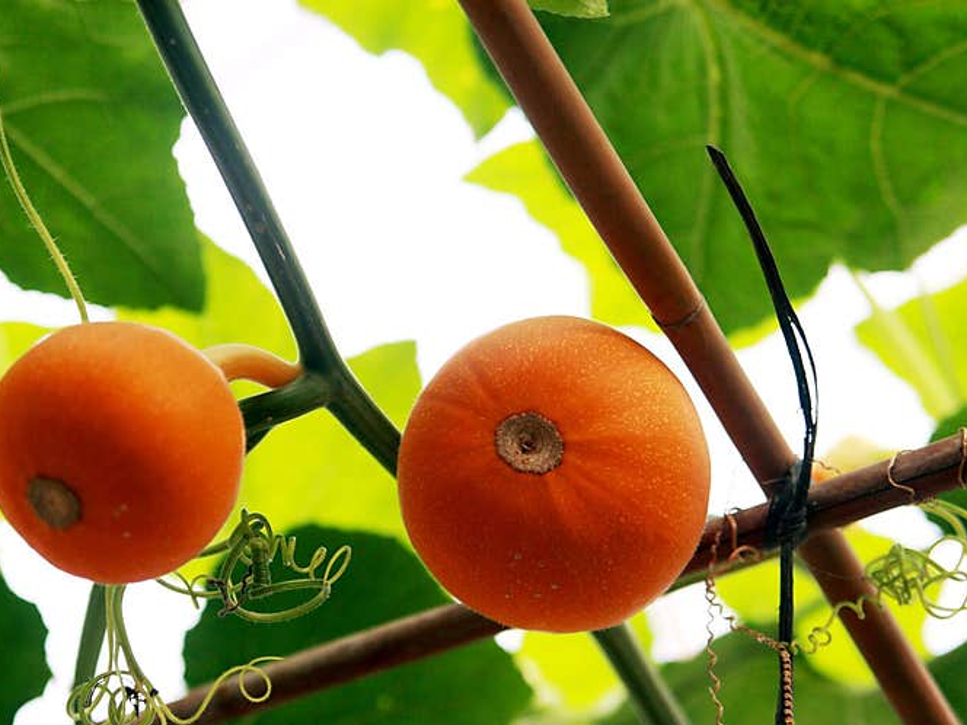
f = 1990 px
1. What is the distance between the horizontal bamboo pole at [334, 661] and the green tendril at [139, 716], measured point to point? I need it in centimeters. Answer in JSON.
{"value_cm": 8.2}
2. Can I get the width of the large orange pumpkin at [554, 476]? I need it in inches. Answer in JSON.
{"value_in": 3.3}
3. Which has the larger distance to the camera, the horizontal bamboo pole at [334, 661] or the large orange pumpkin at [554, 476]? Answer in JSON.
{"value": "horizontal bamboo pole"}
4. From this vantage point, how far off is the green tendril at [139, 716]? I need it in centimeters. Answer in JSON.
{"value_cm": 58.3}
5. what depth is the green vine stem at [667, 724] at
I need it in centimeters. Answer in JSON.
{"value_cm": 67.2}
